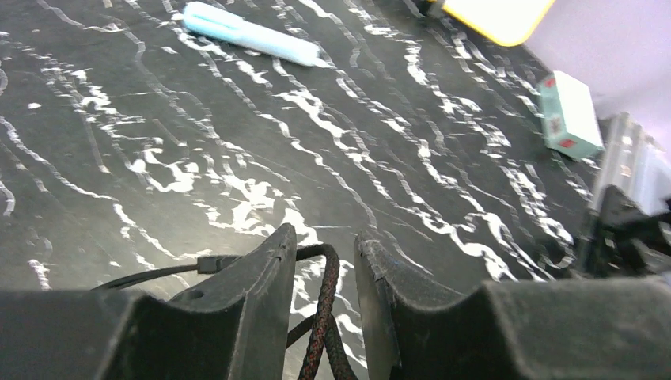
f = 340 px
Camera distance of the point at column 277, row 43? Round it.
about 31 centimetres
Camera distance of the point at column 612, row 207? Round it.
about 43 centimetres
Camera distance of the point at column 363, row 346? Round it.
about 24 centimetres
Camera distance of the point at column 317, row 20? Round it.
about 36 centimetres
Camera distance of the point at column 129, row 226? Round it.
about 21 centimetres
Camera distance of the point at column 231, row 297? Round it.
about 7 centimetres
